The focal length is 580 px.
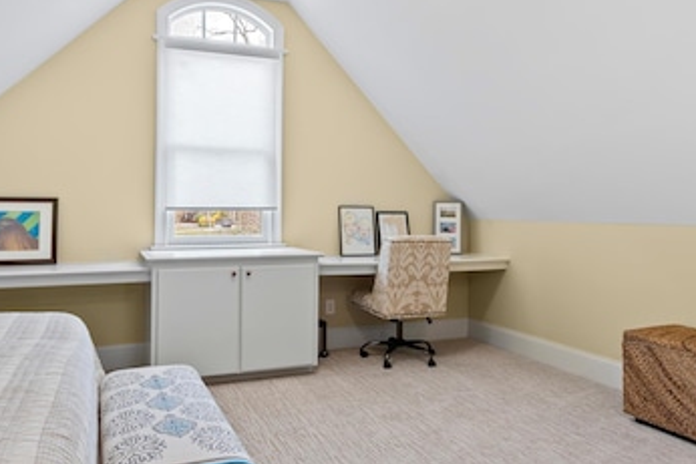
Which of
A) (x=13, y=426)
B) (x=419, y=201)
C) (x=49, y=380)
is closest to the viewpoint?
(x=13, y=426)

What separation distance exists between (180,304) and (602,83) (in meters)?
2.77

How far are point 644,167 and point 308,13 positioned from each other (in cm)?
264

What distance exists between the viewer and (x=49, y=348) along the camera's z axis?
2.06 metres

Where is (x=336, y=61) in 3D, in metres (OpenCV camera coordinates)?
(-0.09, -1.41, 4.64)

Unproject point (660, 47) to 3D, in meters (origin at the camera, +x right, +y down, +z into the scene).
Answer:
(1.40, -0.84, 2.55)

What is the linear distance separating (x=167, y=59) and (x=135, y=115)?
48 centimetres

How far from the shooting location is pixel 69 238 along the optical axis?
12.8ft

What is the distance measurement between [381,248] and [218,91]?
5.73 feet

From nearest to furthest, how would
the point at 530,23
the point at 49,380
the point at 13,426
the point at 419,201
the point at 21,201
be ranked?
the point at 13,426 → the point at 49,380 → the point at 530,23 → the point at 21,201 → the point at 419,201

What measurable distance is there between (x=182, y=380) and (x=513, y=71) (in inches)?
95.1

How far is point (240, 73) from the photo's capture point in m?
4.35

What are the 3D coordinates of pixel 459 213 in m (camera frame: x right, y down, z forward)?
(0.97, -0.17, 5.05)

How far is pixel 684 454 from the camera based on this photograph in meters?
2.78

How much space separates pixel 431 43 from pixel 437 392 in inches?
86.6

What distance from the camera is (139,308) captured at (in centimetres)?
411

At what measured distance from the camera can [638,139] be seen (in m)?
3.08

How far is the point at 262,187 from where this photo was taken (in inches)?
176

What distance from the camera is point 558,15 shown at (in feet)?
9.08

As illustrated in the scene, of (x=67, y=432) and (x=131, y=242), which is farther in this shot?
(x=131, y=242)

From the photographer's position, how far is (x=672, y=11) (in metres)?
2.38

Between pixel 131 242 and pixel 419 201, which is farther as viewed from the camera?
pixel 419 201
